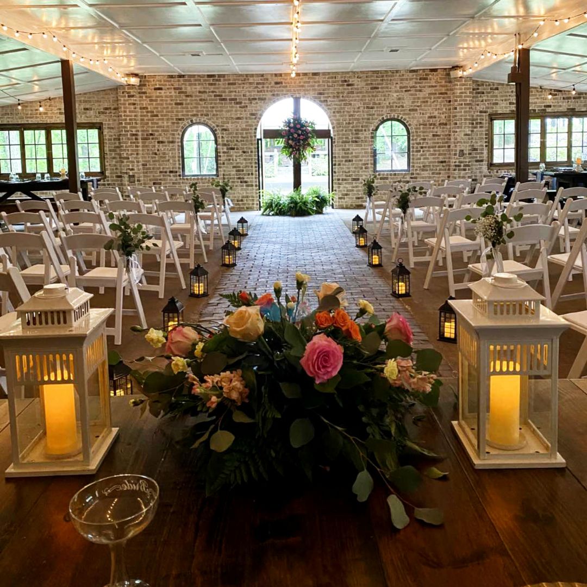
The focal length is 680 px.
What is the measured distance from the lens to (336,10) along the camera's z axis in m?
10.0

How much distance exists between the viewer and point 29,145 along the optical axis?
1794 cm

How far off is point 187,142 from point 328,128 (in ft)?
12.2

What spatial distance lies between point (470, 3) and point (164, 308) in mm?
7481

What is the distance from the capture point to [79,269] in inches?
308

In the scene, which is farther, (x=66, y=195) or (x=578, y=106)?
(x=578, y=106)

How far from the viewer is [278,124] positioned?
1827 centimetres

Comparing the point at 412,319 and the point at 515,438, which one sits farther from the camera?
the point at 412,319

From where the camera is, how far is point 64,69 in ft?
41.1

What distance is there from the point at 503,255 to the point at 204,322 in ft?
17.3

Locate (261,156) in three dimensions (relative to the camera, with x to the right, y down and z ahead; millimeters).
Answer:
(-867, -3680, 18125)

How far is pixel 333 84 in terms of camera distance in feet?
57.0

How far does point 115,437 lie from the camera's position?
5.33 ft

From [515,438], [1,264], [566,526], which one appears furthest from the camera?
[1,264]

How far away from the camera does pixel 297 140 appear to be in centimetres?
1669

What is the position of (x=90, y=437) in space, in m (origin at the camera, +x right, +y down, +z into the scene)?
(-0.45, 0.32, 1.49)

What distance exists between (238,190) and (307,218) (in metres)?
3.18

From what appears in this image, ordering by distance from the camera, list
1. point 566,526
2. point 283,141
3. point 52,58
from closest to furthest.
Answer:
point 566,526
point 52,58
point 283,141

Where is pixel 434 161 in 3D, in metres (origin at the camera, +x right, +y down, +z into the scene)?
(3.69, -3.47, 17.70)

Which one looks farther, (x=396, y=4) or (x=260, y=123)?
(x=260, y=123)

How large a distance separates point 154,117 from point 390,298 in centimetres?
1272

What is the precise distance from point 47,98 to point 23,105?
2.16 feet

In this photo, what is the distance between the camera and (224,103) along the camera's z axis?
688 inches
